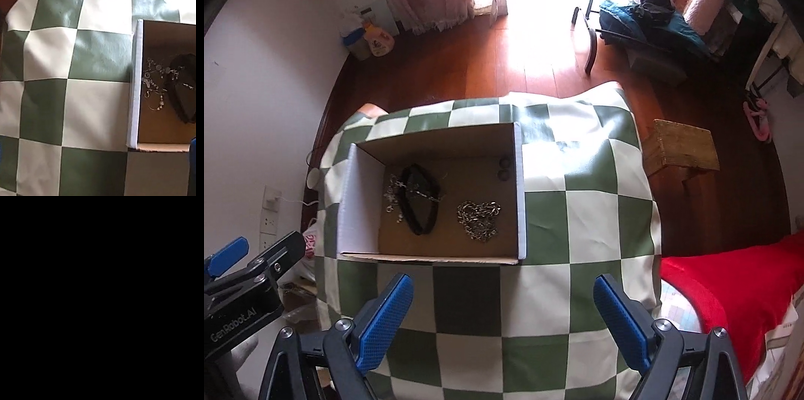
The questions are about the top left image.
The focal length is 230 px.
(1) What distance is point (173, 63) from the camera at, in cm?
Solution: Roughly 24.7cm
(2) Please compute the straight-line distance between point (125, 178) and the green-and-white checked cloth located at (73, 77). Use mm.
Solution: Roughly 134mm
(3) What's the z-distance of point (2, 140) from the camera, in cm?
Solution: Roughly 30.9cm
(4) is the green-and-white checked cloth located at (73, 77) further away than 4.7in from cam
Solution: Yes
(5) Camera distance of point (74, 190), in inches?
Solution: Roughly 10.0in
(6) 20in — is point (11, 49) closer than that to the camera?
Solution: Yes
